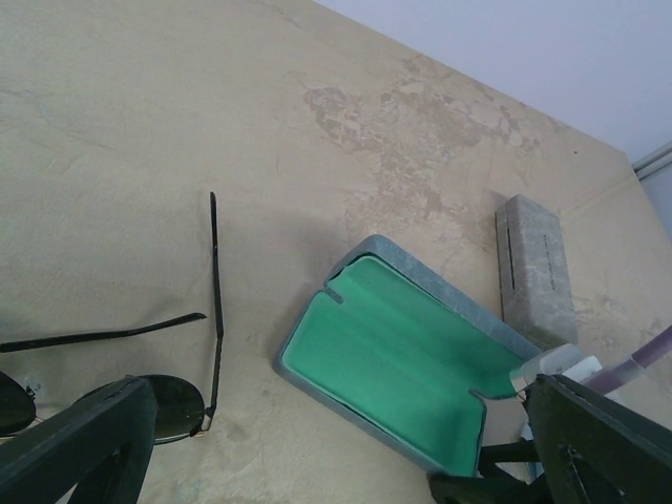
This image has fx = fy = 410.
Which is at less depth: the open blue-grey case seen at <404, 352> or the grey case seen at <536, 268>?

The open blue-grey case.

Say how far the open blue-grey case seen at <404, 352> is from the grey case seen at <536, 268>. A rough figure will do.

0.18 m.

Depth estimate for the point at <497, 187>, please. A rough figure will do.

0.50 m.

